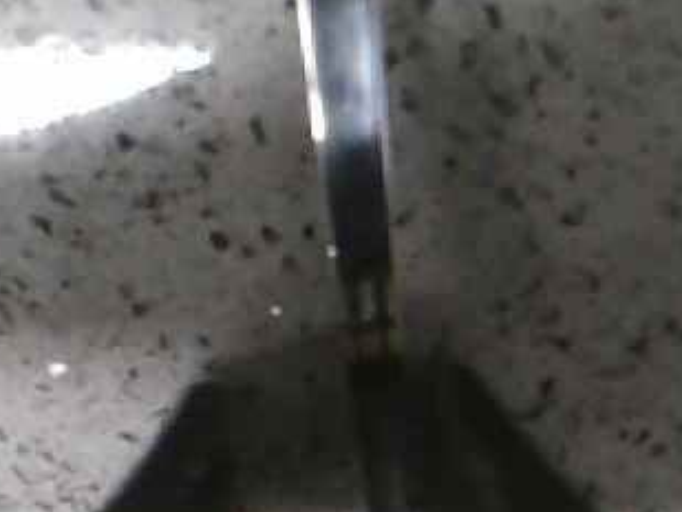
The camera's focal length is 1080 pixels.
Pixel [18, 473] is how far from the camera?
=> 13.0 centimetres
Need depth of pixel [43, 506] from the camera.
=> 13.1 centimetres
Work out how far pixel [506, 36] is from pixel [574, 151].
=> 1.4 centimetres
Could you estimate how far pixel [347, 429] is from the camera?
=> 12.7 centimetres
